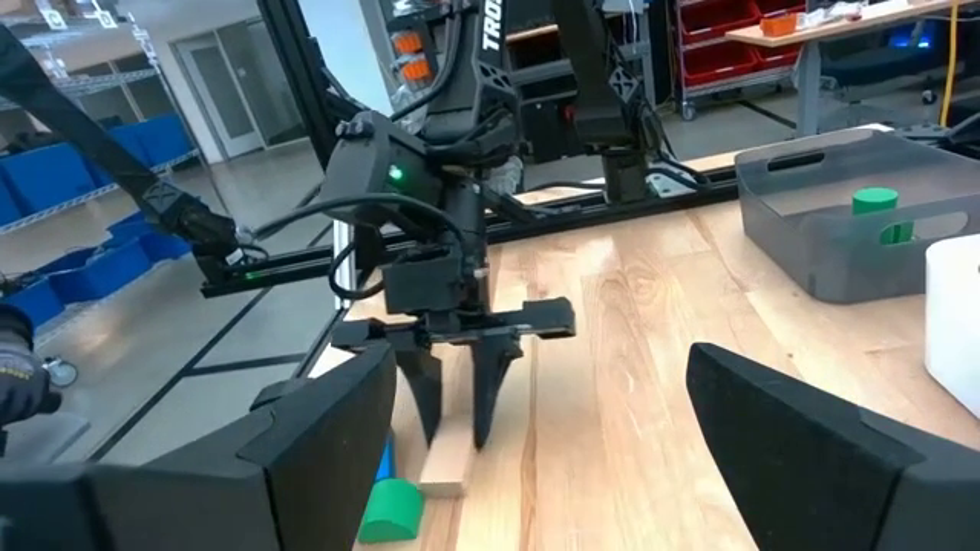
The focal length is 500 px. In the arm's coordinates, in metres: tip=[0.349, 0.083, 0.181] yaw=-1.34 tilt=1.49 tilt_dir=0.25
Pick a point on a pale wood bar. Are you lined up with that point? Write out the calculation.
Pale wood bar: at (449, 459)
Going straight down, the gripper lands: below the image
Offset right in the image ≈ -0.091 m
Offset up in the image ≈ 0.160 m
Image right, in the arm's axes = (cos(yaw), sin(yaw)) = (cos(-1.34), sin(-1.34)) = (0.229, -0.973)
Image up, in the arm's axes = (-sin(yaw), cos(yaw)) = (0.973, 0.229)
Move = offset right * image right + offset up * image up = -0.091 * (0.229, -0.973) + 0.160 * (0.973, 0.229) = (0.135, 0.125) m
Goal = tip + move = (0.349, 0.083) + (0.135, 0.125) = (0.484, 0.208) m
Distance to move = sqrt(0.135^2 + 0.125^2) = 0.184 m
Lined up (within 0.02 m)? 0.184 >= 0.02, so no
